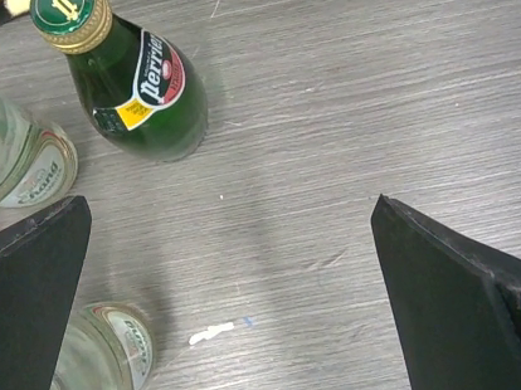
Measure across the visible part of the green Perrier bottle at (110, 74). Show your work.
True size ~ 4.8 cm
Opposite edges: (85, 107), (146, 30)
Apparent size = sqrt((146 - 85)**2 + (107 - 30)**2) = 98 px
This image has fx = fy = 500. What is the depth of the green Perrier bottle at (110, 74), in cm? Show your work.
Distance from the camera = focal length * true size / apparent size = 500 * 4.8 / 98 = 24.5 cm
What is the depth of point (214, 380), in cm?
32.7
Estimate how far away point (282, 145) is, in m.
0.351
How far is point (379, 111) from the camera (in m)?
0.349
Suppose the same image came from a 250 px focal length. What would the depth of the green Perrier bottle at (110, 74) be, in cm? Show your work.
Distance from the camera = focal length * true size / apparent size = 250 * 4.8 / 98 = 12.2 cm
